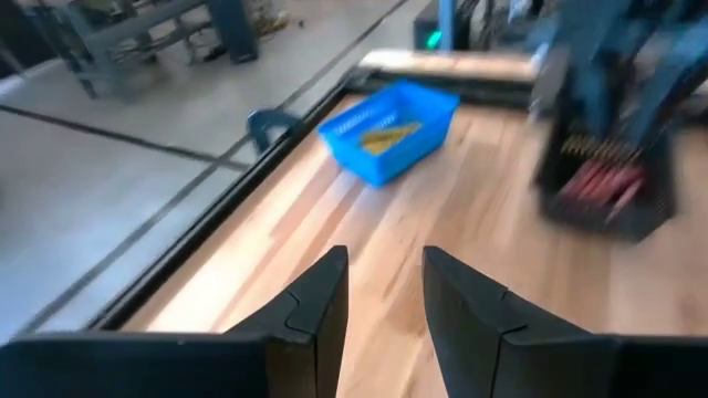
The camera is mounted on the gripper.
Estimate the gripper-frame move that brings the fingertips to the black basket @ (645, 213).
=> 230 mm right / 55 mm down / 179 mm forward
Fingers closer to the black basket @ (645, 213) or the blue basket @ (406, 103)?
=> the black basket
